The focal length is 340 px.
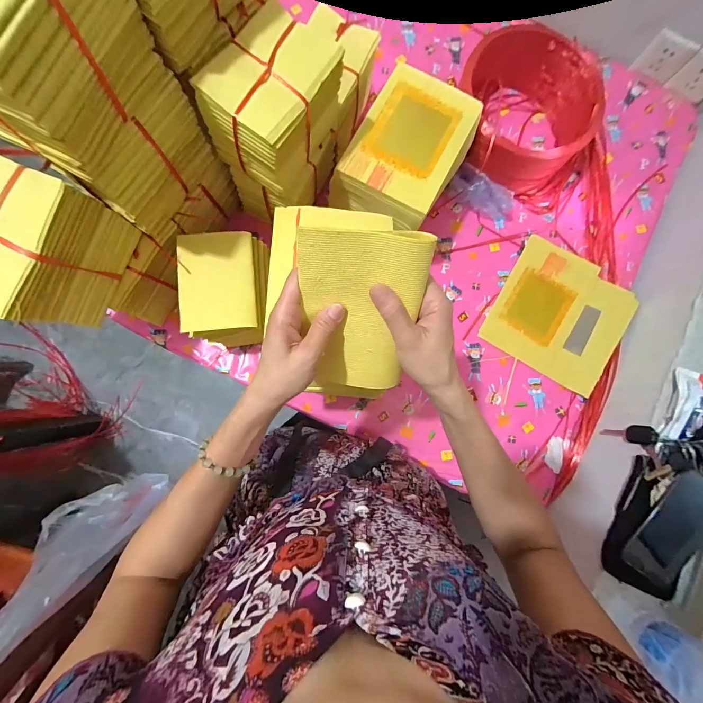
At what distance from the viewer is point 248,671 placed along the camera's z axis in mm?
174

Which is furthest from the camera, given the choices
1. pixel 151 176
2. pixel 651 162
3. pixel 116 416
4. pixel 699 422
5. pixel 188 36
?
pixel 116 416

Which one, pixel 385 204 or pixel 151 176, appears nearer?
pixel 151 176

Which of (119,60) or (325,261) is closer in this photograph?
(325,261)

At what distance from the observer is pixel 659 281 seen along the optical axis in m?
0.677

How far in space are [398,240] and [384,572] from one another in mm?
247

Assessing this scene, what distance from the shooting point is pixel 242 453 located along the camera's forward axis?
320 millimetres

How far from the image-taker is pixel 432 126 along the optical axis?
1.811ft

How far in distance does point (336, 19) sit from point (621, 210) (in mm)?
682

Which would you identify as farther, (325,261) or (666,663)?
(666,663)

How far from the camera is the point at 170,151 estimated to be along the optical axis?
45.8 cm

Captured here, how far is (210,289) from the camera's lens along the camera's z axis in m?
0.544

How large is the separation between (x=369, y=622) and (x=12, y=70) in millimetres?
479

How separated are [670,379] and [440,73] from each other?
767 millimetres

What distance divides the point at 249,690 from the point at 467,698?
0.109m

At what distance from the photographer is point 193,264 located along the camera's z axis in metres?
0.531

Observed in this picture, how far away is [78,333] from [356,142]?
4.561ft

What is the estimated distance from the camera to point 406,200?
0.532 meters

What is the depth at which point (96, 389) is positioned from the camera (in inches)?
53.28

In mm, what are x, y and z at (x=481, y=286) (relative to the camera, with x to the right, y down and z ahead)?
(272, -135, 700)

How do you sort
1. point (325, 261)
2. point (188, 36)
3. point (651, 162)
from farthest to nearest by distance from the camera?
point (651, 162), point (188, 36), point (325, 261)

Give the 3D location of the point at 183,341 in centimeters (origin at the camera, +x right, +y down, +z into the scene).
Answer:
(-32.2, -1.9, 64.5)

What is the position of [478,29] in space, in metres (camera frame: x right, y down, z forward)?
(0.282, -0.711, 0.744)
